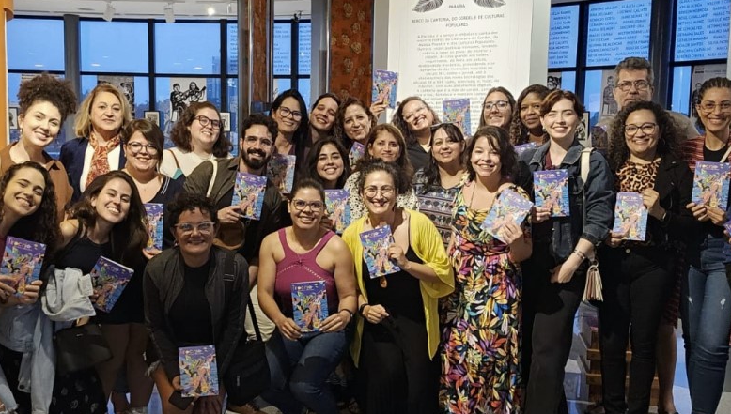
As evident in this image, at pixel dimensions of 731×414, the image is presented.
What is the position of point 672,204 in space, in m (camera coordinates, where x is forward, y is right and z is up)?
(3.66, 1.43, 0.01)

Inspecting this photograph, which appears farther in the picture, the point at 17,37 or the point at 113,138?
the point at 17,37

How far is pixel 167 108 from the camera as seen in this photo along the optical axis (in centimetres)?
1497

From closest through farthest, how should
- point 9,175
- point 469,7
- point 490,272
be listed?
point 9,175, point 490,272, point 469,7

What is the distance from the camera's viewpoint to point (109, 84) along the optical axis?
156 inches

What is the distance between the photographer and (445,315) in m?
3.79

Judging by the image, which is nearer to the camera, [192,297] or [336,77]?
[192,297]

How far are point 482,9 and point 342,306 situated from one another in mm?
2719

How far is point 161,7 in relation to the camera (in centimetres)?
1318

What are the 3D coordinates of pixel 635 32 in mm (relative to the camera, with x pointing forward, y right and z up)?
(11427, 3913, 2530)

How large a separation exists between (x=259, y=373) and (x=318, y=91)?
8229mm

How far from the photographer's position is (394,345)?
146 inches

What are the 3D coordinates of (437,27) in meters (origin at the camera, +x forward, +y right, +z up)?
(5.54, 0.51, 1.27)

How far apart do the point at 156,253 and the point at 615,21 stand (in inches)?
386

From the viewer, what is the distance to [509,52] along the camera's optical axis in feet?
17.5

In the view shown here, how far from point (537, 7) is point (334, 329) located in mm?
2919

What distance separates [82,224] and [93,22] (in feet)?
41.4

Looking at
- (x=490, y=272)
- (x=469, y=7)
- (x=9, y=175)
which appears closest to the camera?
(x=9, y=175)

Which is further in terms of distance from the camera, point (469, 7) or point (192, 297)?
point (469, 7)

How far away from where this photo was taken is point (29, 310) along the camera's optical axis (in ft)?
10.2

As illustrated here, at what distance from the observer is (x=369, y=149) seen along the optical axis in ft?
13.3

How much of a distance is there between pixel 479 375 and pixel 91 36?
13048mm

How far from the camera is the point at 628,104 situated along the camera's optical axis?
3877 millimetres
